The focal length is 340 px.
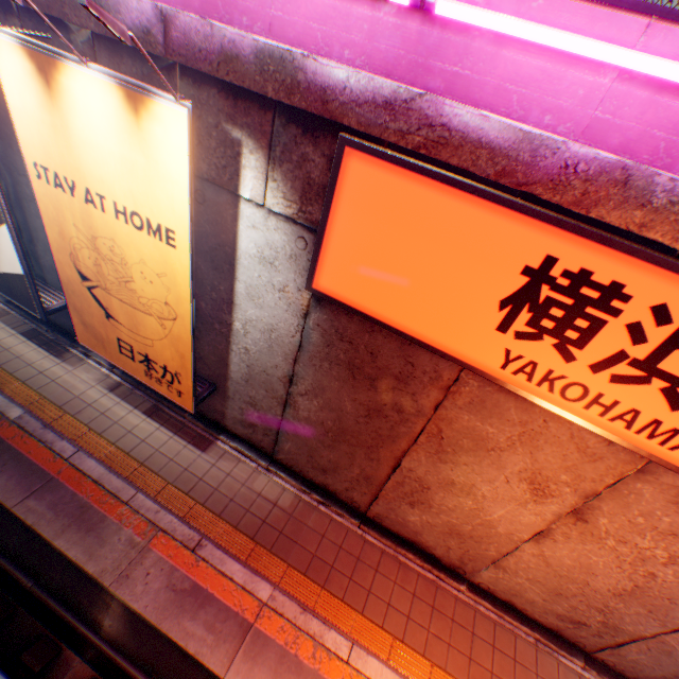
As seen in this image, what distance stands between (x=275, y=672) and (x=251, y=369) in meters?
4.11

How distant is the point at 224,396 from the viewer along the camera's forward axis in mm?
6223

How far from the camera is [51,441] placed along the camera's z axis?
6008 millimetres

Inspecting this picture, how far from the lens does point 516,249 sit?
2902mm

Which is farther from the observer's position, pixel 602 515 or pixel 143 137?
pixel 602 515

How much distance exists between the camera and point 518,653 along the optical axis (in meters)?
5.38

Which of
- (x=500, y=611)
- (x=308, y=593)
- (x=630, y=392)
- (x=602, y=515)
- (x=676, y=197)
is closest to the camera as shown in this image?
(x=676, y=197)

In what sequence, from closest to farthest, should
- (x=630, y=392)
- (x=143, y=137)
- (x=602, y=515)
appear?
(x=630, y=392), (x=143, y=137), (x=602, y=515)

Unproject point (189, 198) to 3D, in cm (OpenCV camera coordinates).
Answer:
(-153, -144, 347)

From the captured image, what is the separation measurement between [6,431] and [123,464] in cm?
211

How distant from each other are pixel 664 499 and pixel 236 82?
19.8ft

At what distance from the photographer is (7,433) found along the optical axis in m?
5.95

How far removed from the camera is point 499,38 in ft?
8.71

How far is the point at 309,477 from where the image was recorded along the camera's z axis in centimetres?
636

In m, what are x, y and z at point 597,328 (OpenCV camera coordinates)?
(2.23, -0.10, 2.93)

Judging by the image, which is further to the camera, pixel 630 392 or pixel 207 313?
pixel 207 313

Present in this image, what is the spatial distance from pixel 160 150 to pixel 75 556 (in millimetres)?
5638

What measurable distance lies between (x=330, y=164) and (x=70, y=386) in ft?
22.9

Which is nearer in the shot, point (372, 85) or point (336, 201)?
point (372, 85)

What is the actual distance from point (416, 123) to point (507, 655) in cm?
744

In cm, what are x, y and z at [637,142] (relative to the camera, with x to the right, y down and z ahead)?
(229, -151, 261)

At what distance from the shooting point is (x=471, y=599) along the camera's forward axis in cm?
579

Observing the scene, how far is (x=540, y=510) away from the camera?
4.39 m
